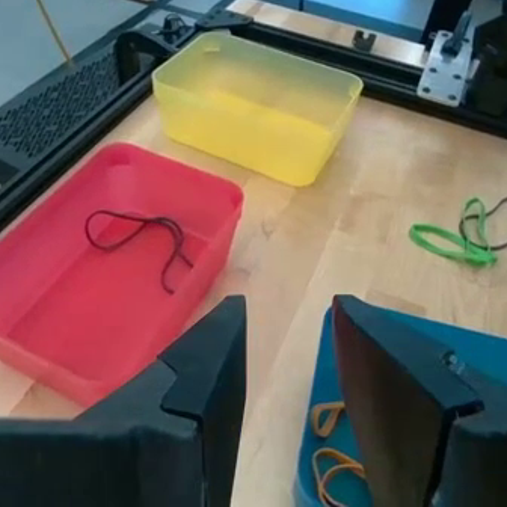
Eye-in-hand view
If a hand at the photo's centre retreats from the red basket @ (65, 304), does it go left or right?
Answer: Right
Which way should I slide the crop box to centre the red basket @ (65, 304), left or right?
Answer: Left
